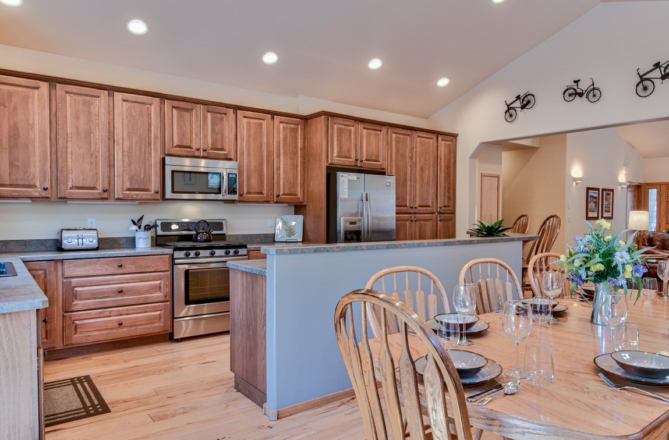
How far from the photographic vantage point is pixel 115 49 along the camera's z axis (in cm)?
423

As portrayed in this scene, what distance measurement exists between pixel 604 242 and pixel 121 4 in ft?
12.4

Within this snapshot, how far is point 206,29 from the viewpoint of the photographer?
417cm

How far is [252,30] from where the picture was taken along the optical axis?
4.27m

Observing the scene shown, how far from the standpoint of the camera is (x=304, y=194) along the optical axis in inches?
206

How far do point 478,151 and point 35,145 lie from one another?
187 inches

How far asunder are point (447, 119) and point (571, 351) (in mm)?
5208

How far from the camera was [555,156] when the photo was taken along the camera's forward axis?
312 inches

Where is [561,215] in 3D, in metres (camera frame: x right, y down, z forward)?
(3.95, -0.09, 7.80)

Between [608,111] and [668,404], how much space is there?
14.3 feet

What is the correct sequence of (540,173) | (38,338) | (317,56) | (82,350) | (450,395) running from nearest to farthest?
1. (450,395)
2. (38,338)
3. (82,350)
4. (317,56)
5. (540,173)

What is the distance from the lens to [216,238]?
487cm

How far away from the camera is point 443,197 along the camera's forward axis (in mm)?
6104

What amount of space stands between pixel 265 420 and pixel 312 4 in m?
3.30

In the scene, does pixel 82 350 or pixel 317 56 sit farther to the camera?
pixel 317 56

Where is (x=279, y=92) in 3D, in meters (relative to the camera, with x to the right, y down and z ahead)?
(-0.60, -1.43, 5.30)

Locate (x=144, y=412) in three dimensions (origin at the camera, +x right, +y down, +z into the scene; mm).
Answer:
(-1073, 1103, 2748)

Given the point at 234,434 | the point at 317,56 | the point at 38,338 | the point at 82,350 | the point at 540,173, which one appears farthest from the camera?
the point at 540,173

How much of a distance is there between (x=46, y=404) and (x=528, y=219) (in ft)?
23.8

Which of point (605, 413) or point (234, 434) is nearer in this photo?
point (605, 413)

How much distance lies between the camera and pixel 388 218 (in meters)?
5.38

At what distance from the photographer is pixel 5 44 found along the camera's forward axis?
3.99 meters
